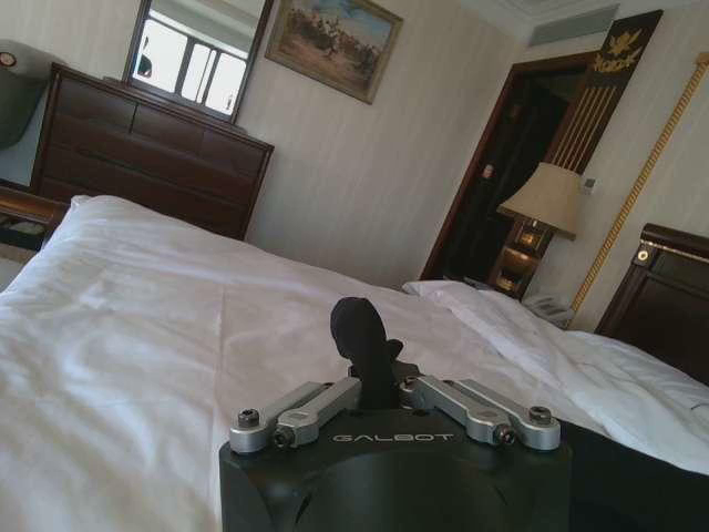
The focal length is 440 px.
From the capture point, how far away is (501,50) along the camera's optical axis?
3.332m

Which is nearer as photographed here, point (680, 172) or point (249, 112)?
point (680, 172)

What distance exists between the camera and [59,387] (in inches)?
18.71

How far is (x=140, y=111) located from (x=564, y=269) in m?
2.470

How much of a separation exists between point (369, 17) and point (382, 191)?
120.6 centimetres

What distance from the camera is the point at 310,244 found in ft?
11.099

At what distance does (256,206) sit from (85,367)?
2.752 metres

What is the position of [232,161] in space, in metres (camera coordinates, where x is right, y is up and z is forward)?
(-0.739, 0.652, 2.564)

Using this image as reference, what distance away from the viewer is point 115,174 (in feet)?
7.859

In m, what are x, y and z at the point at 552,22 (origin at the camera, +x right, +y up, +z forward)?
(1.374, 1.763, 3.065)

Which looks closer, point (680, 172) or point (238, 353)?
point (238, 353)

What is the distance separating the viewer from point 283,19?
281.5cm

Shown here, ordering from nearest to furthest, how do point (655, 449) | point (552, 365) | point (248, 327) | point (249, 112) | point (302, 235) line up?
point (248, 327) < point (655, 449) < point (552, 365) < point (249, 112) < point (302, 235)

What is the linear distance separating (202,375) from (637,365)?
1.545 metres

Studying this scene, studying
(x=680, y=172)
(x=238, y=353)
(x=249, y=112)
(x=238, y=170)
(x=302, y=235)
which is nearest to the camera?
(x=238, y=353)

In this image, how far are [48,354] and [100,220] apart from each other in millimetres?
552

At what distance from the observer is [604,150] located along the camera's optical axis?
7.796 feet

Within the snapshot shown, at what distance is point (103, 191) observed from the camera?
7.898 feet

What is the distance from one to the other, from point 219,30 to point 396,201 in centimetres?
168.9

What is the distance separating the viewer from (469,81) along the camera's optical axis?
10.947ft

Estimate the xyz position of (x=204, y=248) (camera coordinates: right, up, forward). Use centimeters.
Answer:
(-36.4, 5.5, 103.7)

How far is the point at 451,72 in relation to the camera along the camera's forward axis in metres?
3.274

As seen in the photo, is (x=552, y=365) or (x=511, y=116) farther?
(x=511, y=116)
